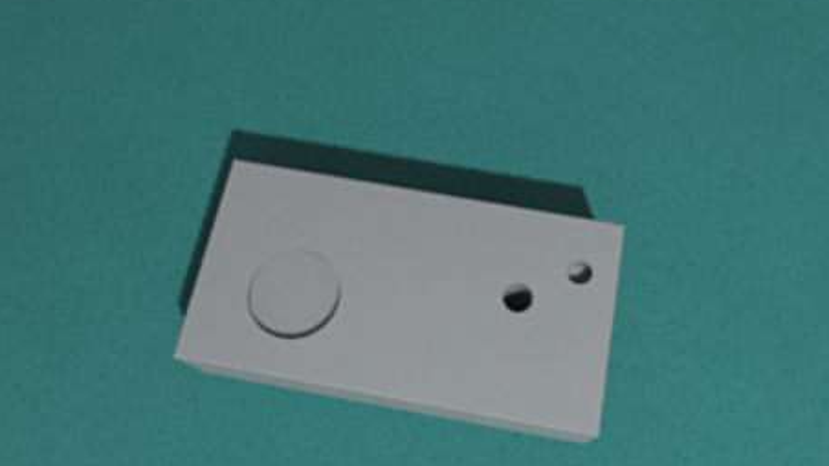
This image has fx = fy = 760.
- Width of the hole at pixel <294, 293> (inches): 1.2
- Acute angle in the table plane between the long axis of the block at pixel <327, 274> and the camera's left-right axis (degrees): 12
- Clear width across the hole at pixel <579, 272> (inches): 0.3
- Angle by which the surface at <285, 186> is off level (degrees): 0
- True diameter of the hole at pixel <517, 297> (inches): 0.4
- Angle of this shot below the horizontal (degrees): 70
